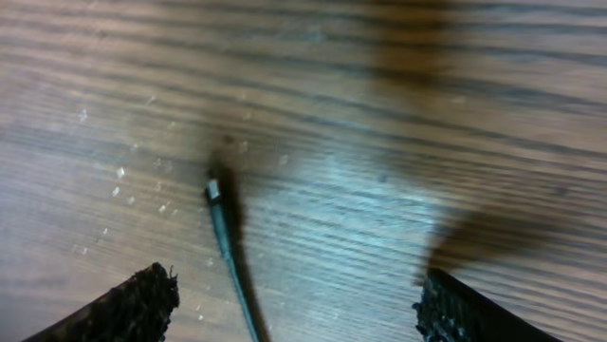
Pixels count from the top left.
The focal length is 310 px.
Q1. Say how much deeper pixel (234,226) sits than pixel (334,96). Measure in centimeters.
A1. 3.1 centimeters

Q2. Say how much deeper pixel (458,276) sits than pixel (477,16). Measure in centimeters.
A2. 3.4 centimeters

Q3. Say how much deeper pixel (143,242) sits than pixel (454,126). Measure in centimeters.
A3. 5.3 centimeters

Q4. What's the camera depth reading for pixel (107,131)? Measure in centimeters.
A4. 10.4 centimeters

